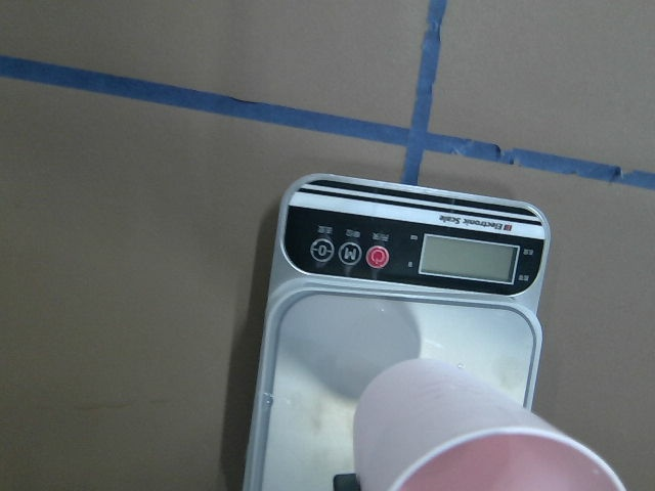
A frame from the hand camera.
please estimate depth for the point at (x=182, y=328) 10.2 inches.
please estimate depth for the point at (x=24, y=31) 9.1 inches.
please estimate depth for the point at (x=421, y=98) 10.4 inches.
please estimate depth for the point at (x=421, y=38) 10.2 inches.
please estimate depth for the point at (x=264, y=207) 10.1 inches.
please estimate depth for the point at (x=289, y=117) 10.0 inches.
